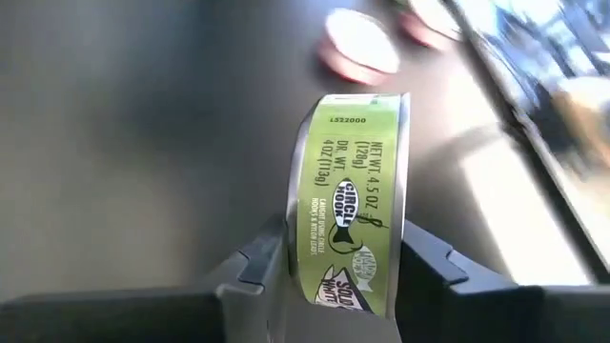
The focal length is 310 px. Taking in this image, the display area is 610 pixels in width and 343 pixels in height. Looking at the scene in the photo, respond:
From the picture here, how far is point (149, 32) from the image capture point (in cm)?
28.4

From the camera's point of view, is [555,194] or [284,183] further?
[555,194]

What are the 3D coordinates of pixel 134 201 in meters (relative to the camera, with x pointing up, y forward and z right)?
(-0.021, 0.225, -0.128)

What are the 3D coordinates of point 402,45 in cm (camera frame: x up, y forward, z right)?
(19.7, 47.6, 14.5)

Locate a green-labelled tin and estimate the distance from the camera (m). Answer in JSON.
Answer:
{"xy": [349, 200], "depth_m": 0.082}

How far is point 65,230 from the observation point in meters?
0.200

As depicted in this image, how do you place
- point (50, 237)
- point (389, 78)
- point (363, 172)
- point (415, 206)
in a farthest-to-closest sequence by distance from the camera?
point (389, 78) → point (415, 206) → point (50, 237) → point (363, 172)

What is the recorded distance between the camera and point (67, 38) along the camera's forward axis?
248mm

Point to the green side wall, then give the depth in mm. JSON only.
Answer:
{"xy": [343, 144], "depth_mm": 86}

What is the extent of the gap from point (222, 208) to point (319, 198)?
0.185 meters

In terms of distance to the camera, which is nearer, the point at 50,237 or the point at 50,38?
the point at 50,237

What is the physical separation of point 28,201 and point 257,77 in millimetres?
213

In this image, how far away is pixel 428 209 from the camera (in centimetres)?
36.1

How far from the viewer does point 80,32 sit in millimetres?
254

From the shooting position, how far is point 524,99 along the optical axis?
587mm

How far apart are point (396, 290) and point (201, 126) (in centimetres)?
23.4

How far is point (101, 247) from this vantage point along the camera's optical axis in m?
0.206

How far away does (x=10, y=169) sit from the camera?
0.200m

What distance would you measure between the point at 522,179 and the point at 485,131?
95mm
